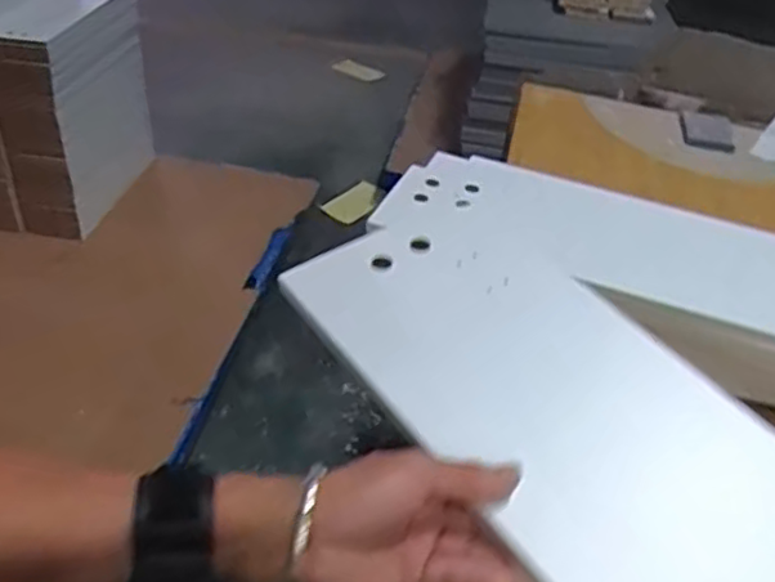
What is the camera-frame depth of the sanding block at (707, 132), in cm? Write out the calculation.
Opposite edges: (680, 126), (733, 136)
True size across the line of sight ≈ 8.1 cm
Apparent size = sqrt((733 - 680)^2 + (136 - 126)^2) = 54 px
Focal length ≈ 780 px
Distance from the camera = focal length * true size / apparent size = 780 * 8.1 / 54 = 117.0 cm
